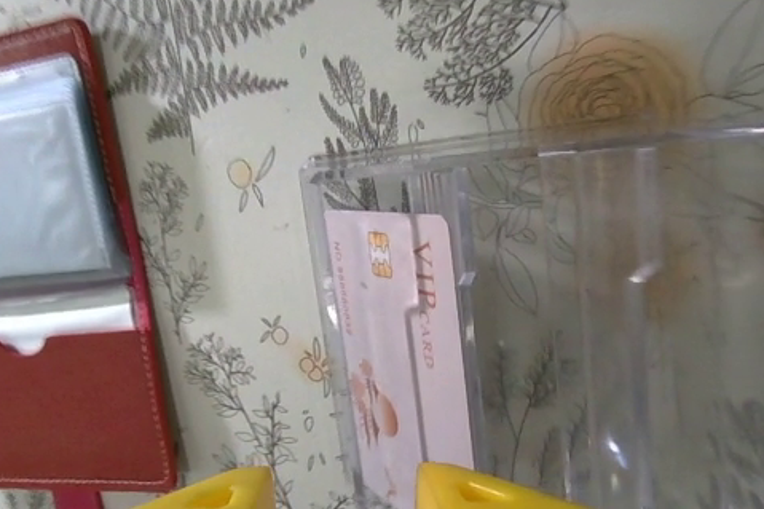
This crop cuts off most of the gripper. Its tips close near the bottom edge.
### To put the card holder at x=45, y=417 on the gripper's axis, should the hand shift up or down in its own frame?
Down.

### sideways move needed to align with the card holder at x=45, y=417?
10.6 centimeters to the left.

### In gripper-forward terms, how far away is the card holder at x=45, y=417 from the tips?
10.9 centimeters.

